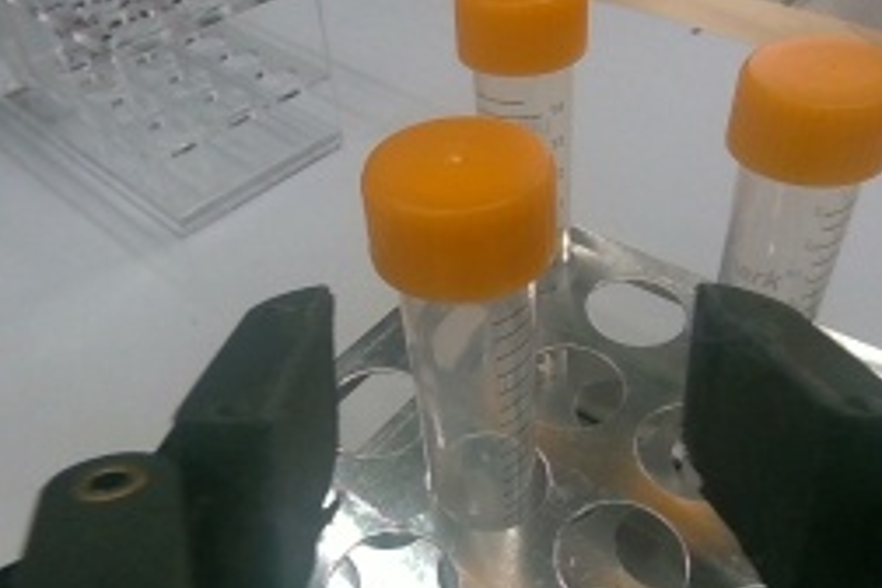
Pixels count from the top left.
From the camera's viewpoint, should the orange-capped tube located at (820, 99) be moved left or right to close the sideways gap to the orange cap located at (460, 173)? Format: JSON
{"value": "left"}
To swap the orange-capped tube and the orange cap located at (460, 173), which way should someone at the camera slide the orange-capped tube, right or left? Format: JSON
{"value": "left"}
